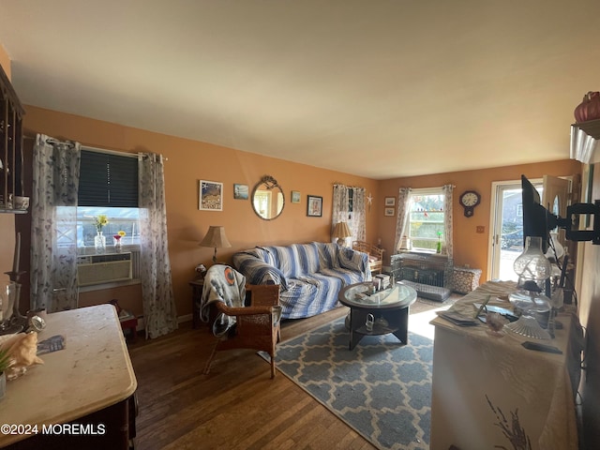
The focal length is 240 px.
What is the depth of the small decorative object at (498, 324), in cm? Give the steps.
Edges: (497, 313), (497, 336)
Physical span ≈ 10.7 cm
Apparent span = 336 − 313 = 23 px
Depth = focal length × physical span / apparent span = 240 × 10.7 / 23 = 111.7 cm
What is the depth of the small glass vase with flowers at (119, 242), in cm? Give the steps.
Edges: (122, 230), (117, 252)
Physical span ≈ 25.3 cm
Apparent span = √((122 − 117)² + (252 − 230)²) = 23 px
Depth = focal length × physical span / apparent span = 240 × 25.3 / 23 = 264.0 cm
